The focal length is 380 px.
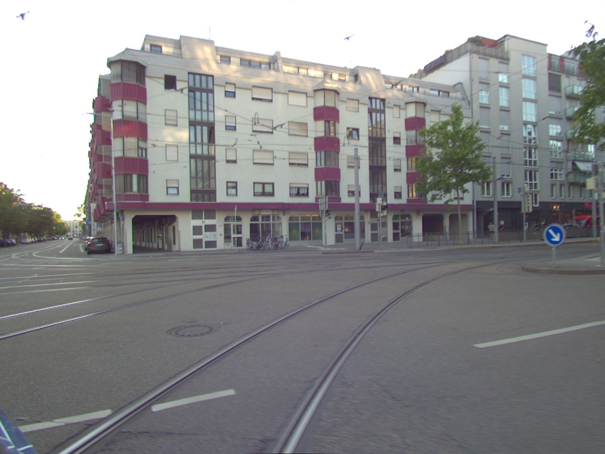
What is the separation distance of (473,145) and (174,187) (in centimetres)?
2318

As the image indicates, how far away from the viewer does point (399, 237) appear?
42.0 m

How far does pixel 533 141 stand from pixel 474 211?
44.5 ft

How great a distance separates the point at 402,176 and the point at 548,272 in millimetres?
29517

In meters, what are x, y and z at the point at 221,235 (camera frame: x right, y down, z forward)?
(-6.92, 0.72, 31.80)

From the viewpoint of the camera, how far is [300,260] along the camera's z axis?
701 inches

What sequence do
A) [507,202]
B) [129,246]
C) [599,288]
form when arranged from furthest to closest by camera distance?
[507,202], [129,246], [599,288]

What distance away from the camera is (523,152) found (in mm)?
47079

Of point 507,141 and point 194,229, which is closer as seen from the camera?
point 194,229

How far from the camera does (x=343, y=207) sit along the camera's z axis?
36.6 m

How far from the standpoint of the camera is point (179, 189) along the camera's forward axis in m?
30.5

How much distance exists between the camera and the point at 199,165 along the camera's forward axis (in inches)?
1298

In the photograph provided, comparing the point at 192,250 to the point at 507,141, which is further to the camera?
the point at 507,141

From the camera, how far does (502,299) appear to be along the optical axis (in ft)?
23.7

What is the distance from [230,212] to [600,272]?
2610 cm

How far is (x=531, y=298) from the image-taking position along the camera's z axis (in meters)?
7.27

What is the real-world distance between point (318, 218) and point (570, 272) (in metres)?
25.6

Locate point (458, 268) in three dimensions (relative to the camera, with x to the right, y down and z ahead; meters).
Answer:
(5.23, 1.34, 12.78)

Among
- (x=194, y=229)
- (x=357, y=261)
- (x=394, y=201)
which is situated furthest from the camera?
(x=394, y=201)

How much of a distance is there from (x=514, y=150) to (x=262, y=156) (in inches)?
1266

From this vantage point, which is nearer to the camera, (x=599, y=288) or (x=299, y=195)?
(x=599, y=288)

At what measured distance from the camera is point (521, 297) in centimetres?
740

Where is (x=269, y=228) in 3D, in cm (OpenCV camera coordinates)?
(-292, 13, 3357)
